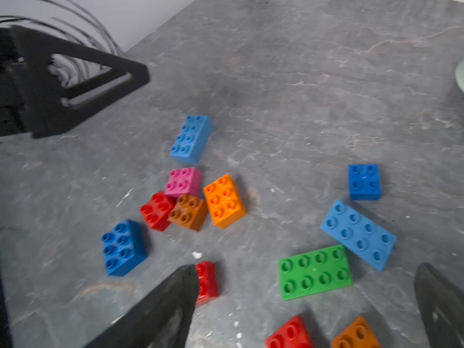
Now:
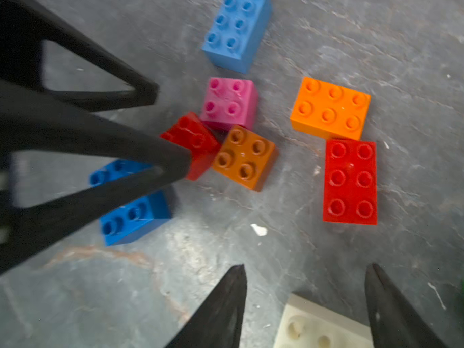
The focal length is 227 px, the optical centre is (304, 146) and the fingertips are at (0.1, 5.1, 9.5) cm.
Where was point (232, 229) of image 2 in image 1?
[181, 257]
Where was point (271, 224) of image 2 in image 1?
[204, 250]
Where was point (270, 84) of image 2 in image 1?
[209, 166]
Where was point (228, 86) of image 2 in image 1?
[180, 173]
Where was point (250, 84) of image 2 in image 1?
[193, 169]
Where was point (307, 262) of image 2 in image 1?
[223, 270]
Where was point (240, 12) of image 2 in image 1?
[190, 131]
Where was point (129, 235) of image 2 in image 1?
[120, 267]
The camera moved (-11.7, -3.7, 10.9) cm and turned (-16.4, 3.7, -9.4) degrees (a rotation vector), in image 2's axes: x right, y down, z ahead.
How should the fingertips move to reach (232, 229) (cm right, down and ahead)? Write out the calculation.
In image 1: (181, 257)
Lens distortion: small
Corrected for the turn = (181, 257) rotated by (16.4, -3.7, 9.4) degrees = (161, 166)
Disparity in x = 161 - 232 = -71 px
Pixels from centre = 161 - 304 = -143 px
Depth = (focal length * move right - pixels from centre * move ahead) / disparity = (227 * (-11.7) - (-143) * 10.9) / (-71) = (-2655.9 - (-1558.7)) / (-71) = -1097.2 / (-71) = 15.5 cm
Right of the camera: about -4.9 cm
Down from the camera: about 5.2 cm
From the fingertips = (right, down, depth) - fingertips = (-4.9, 5.2, 15.5) - (0.1, 5.1, 9.5) = (-5.0, 0.1, 6.0) cm
Between the fingers? no
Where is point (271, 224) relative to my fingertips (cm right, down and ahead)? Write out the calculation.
In image 1: (204, 250)
Lens distortion: small
Corrected for the turn = (204, 250) rotated by (16.4, -3.7, 9.4) degrees = (184, 163)
Disparity in x = 184 - 271 = -87 px
Pixels from centre = 184 - 304 = -120 px
Depth = (focal length * move right - pixels from centre * move ahead) / disparity = (227 * (-11.7) - (-120) * 10.9) / (-87) = (-2655.9 - (-1308)) / (-87) = -1347.9 / (-87) = 15.5 cm
Right of the camera: about -2.3 cm
Down from the camera: about 4.9 cm
From the fingertips = (right, down, depth) - fingertips = (-2.3, 4.9, 15.5) - (0.1, 5.1, 9.5) = (-2.4, -0.2, 6.0) cm
Between the fingers? no
